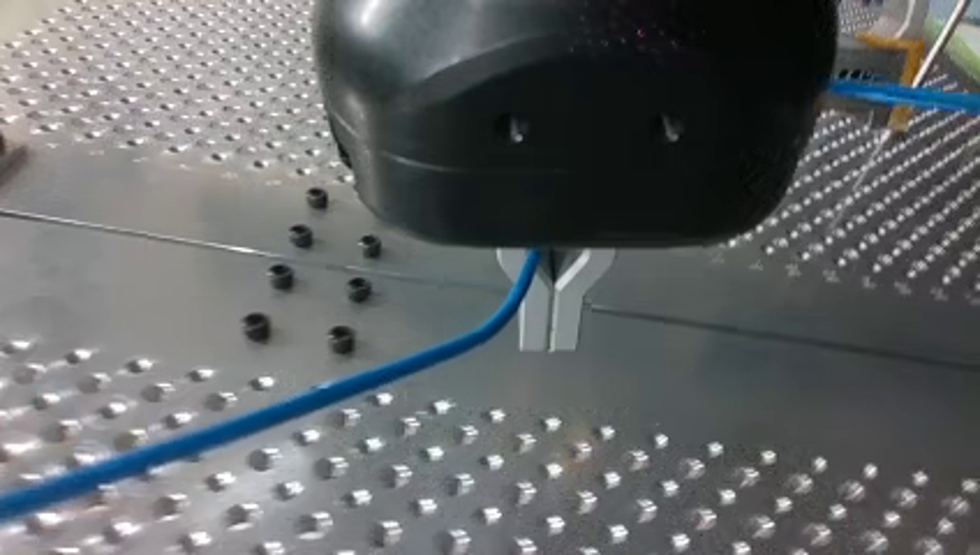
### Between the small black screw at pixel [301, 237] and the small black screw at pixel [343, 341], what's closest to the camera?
The small black screw at pixel [343, 341].

